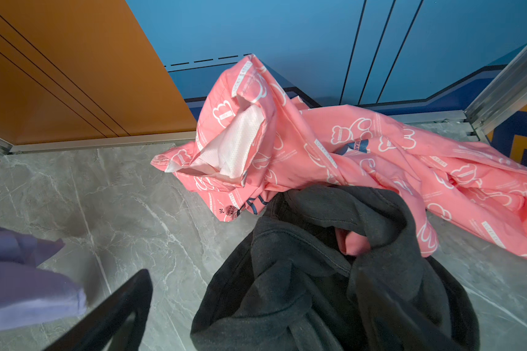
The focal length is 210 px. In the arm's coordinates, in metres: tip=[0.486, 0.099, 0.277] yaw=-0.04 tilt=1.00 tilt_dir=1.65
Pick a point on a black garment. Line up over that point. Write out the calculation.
Black garment: pixel (279, 301)
Going straight down, the gripper lands at: (270, 283)
Gap right in the picture: about 0.006 m
Gap up in the picture: about -0.011 m
Picture right, in the arm's axes = (cos(yaw), sin(yaw)) = (cos(-0.04), sin(-0.04)) = (0.999, -0.040)
Picture up, in the arm's axes = (-sin(yaw), cos(yaw)) = (0.040, 0.999)
Move = gap right * picture right + gap up * picture up = 0.006 * (0.999, -0.040) + (-0.011) * (0.040, 0.999) = (0.006, -0.011) m
New position = tip + move = (0.486, 0.099) + (0.006, -0.011) = (0.492, 0.088) m
Distance to move = sqrt(0.006^2 + (-0.011)^2) = 0.013 m
Lined up already (within 0.02 m)? 0.013 < 0.02, so yes
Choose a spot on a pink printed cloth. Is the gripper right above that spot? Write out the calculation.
Pink printed cloth: pixel (265, 145)
Going straight down, the gripper lands at: (270, 283)
Gap right in the picture: about 0.002 m
Gap up in the picture: about 0.106 m
Picture right, in the arm's axes = (cos(yaw), sin(yaw)) = (cos(-0.04), sin(-0.04)) = (0.999, -0.040)
Picture up, in the arm's axes = (-sin(yaw), cos(yaw)) = (0.040, 0.999)
Move = gap right * picture right + gap up * picture up = 0.002 * (0.999, -0.040) + 0.106 * (0.040, 0.999) = (0.006, 0.106) m
New position = tip + move = (0.486, 0.099) + (0.006, 0.106) = (0.492, 0.205) m
Distance to move = sqrt(0.006^2 + 0.106^2) = 0.106 m
Lined up (within 0.02 m)? 0.106 >= 0.02, so no
